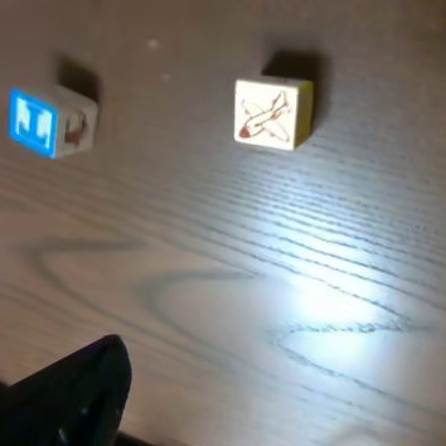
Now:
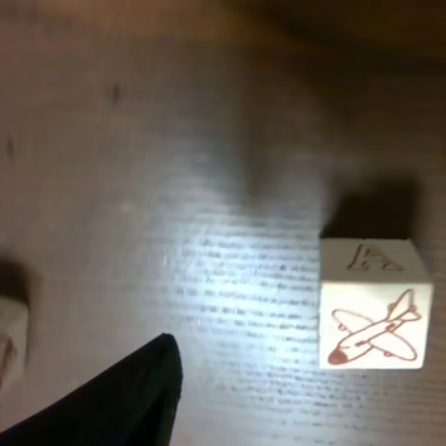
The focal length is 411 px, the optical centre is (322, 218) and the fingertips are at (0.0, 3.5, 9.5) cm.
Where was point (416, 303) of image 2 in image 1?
[288, 100]
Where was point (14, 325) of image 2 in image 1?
[88, 109]
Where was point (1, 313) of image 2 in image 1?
[83, 101]
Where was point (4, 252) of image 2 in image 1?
[88, 67]
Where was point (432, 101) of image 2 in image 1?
out of view
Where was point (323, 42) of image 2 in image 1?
out of view
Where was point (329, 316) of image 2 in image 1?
[240, 105]
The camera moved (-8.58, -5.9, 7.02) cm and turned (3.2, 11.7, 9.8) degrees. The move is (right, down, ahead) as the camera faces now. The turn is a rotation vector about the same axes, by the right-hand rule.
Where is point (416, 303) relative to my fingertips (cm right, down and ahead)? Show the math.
In image 1: (288, 100)
Lens distortion: small
Without the rotation = (288, 100) rotated by (-3.2, -11.7, -9.8) degrees = (184, 135)
Shift in x = 184 - 416 = -232 px
Pixels from centre = 184 - 322 = -138 px
Depth = (focal length × move right - pixels from centre × move ahead) / shift = (411 × (-8.58) - (-138) × 7.02) / (-232) = (-3526.38 - (-968.76)) / (-232) = -2557.62 / (-232) = 11.0 cm
Right of the camera = (x - centre x) × depth / focal length = (416 - 322) × 11.0 / 411 = 2.5 cm
Down from the camera = (y - centre y) × depth / focal length = (303 - 218) × 11.0 / 411 = 2.3 cm
From the fingertips = (right, down, depth) - fingertips = (2.5, 2.3, 11.0) - (0.0, 3.5, 9.5) = (2.5, -1.2, 1.5) cm
If I closed now, would that point be between the fingertips? no
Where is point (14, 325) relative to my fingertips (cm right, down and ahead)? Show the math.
In image 1: (88, 109)
Lens distortion: small
Without the rotation = (88, 109) rotated by (-3.2, -11.7, -9.8) degrees = (-52, 173)
Shift in y = 173 - 325 = -152 px
Pixels from centre = 173 - 218 = -45 px
Depth = (focal length × move down - pixels from centre × move ahead) / shift = (411 × (-5.9) - (-45) × 7.02) / (-152) = (-2424.9 - (-315.9)) / (-152) = -2109 / (-152) = 13.9 cm
Right of the camera ≈ -10.6 cm
Down from the camera ≈ 3.6 cm
From the fingertips = (right, down, depth) - fingertips = (-10.6, 3.6, 13.9) - (0.0, 3.5, 9.5) = (-10.6, 0.1, 4.4) cm
If I closed now, would that point be between the fingertips? no
